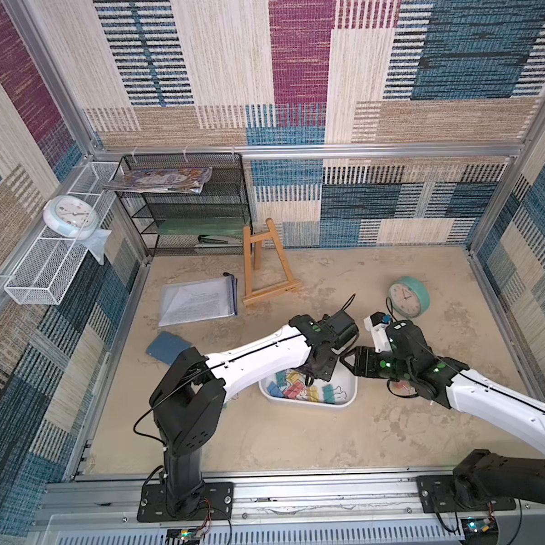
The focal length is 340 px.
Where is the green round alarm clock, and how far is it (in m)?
(409, 296), 0.990 m
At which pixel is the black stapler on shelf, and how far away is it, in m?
(203, 240), 1.127 m
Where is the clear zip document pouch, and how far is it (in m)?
(185, 302), 1.084 m
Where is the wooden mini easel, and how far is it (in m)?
(250, 296), 1.043 m
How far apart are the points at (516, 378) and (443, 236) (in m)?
0.527
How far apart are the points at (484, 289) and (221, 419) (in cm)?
101.1
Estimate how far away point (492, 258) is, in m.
1.162
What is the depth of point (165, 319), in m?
1.047
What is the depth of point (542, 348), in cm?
94.2
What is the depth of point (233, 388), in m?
0.483
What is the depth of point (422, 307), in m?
0.964
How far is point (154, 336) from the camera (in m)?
1.003
